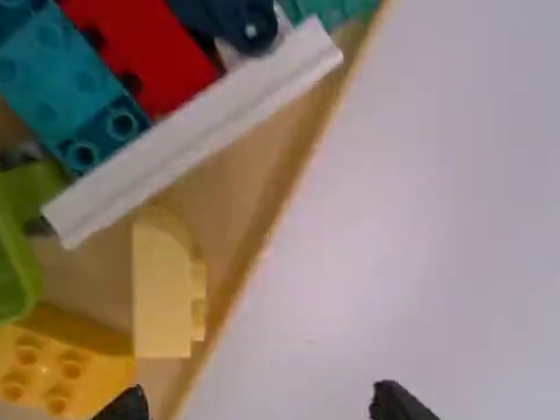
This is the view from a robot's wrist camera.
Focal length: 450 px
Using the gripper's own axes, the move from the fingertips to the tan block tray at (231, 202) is 1.2cm left, 1.0cm up and 9.5cm forward.
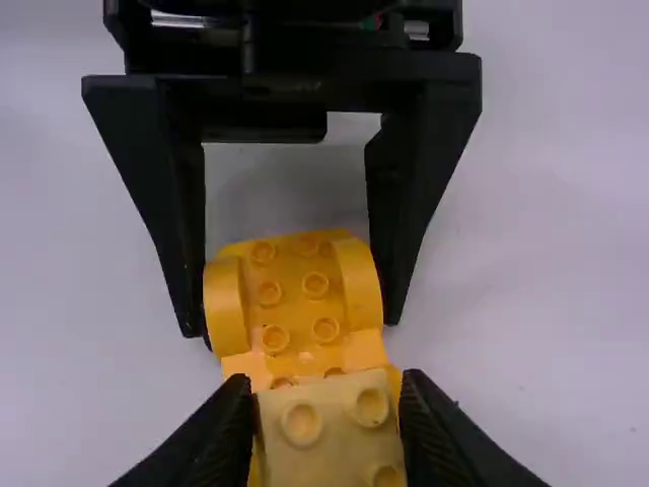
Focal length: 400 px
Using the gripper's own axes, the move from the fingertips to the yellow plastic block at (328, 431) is 0.0cm left, 0.9cm down and 0.3cm back.
